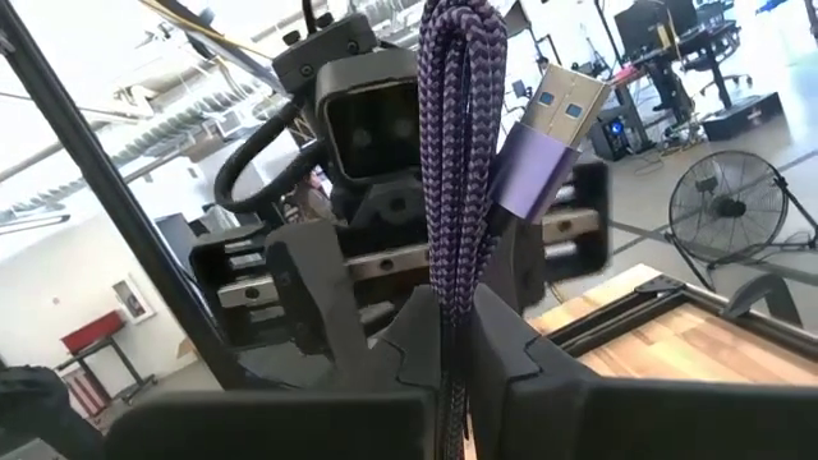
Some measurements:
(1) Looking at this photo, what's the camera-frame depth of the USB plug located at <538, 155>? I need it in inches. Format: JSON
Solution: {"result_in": 3.4}
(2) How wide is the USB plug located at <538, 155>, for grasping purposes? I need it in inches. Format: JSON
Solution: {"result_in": 0.6}
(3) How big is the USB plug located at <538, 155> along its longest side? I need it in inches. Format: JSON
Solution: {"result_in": 1.4}
